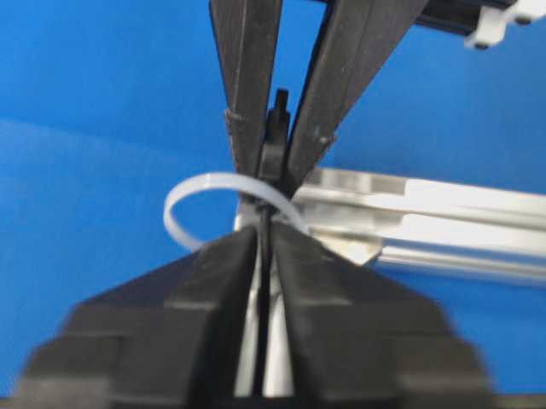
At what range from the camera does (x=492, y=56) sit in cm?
30.0

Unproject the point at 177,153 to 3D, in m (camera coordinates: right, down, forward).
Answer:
(-0.042, -0.027, 0.252)

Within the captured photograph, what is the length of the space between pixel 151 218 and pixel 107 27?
120 millimetres

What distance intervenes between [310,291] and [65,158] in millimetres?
181

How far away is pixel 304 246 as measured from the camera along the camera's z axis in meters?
0.128

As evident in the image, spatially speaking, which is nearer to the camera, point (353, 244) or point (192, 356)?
point (192, 356)

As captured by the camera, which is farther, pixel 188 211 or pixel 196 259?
pixel 188 211

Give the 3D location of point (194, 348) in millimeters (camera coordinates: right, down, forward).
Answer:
(-11, 20, 82)

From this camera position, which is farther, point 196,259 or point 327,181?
point 327,181

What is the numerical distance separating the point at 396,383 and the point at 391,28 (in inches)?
3.29

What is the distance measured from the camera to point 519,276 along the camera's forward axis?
0.730 ft

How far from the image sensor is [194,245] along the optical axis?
181 millimetres

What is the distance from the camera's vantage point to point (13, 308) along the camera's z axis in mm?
210

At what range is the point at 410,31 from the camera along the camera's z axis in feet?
1.002

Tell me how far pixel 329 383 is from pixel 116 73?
233mm

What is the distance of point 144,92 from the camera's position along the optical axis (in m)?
0.270

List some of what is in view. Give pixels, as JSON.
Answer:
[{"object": "thin wire", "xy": [267, 281]}]

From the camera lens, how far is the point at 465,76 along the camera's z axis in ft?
0.953
